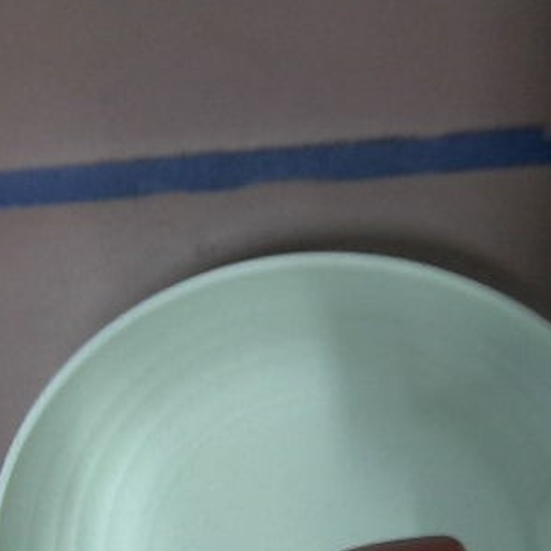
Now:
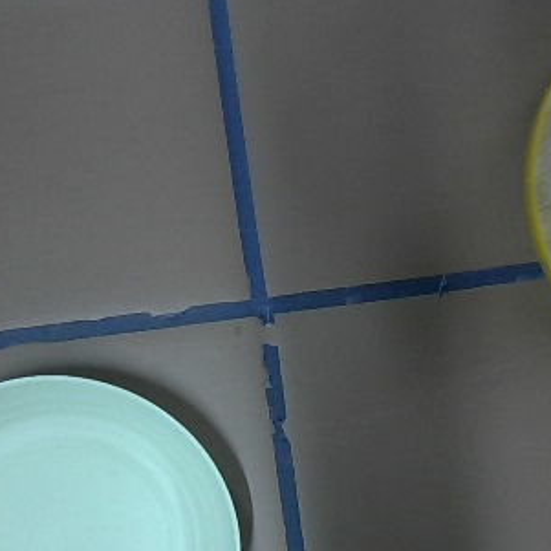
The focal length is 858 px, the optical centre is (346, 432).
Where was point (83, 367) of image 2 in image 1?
[393, 237]
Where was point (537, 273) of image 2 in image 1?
out of view
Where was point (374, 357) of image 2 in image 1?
out of view
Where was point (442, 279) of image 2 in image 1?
out of view
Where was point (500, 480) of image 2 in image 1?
out of view
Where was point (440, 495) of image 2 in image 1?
out of view
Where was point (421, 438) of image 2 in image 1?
out of view
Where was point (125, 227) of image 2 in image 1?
out of view
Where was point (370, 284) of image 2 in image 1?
out of view
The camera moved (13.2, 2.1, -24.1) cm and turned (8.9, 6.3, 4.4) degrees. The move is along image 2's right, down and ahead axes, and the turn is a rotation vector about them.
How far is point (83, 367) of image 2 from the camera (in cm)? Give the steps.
In image 1: (393, 237)
Lens distortion: small
With the camera's turn undone = (393, 237) rotated by (-8.9, -6.3, -4.4) degrees = (289, 374)
Shift in x = 289 − 83 = 206 px
Pixels from centre = 289 − 346 = -57 px
Depth = (focal length × move right − pixels from centre × move ahead) ÷ shift = (858 × 13.2 − (-57) × (-24.1)) ÷ 206 = (11325.6 − 1373.7) ÷ 206 = 9951.9 ÷ 206 = 48.3 cm
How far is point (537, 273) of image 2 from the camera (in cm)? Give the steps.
In image 1: out of view, so can't triangulate
Depth by eye ≈ 49.3 cm
